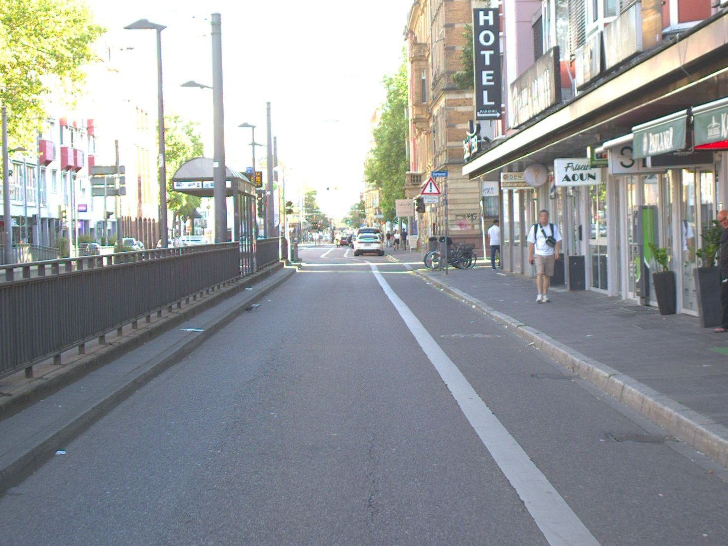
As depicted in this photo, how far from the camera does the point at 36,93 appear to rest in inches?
3031

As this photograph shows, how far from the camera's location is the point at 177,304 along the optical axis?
81.9 ft

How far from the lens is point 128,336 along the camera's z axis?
737 inches

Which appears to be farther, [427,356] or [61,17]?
[61,17]

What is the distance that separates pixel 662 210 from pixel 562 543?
2108 cm

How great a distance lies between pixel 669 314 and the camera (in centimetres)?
2459

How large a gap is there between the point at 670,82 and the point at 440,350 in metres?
4.93

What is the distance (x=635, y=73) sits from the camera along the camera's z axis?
954 inches

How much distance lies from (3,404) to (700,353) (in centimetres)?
880

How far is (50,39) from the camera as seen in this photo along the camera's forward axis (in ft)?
245

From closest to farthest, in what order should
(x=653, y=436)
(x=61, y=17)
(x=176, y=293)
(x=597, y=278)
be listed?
(x=653, y=436) → (x=176, y=293) → (x=597, y=278) → (x=61, y=17)

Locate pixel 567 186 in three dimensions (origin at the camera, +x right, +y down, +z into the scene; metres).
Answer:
(4.69, -1.97, 39.49)

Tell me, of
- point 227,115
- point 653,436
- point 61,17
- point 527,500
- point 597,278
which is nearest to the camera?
point 527,500

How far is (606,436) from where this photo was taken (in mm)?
12718

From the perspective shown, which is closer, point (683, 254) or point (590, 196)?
point (683, 254)

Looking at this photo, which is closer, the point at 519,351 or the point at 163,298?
the point at 519,351

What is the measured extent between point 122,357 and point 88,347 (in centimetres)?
59

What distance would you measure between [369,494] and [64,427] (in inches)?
111

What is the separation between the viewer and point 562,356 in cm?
1994

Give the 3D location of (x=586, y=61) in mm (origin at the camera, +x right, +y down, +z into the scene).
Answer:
(4170, -3946, 32076)

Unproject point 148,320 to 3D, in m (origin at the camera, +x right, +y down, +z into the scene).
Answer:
(-2.69, 0.59, 21.35)

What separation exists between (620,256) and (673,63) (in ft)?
50.5

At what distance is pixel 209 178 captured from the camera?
4230cm
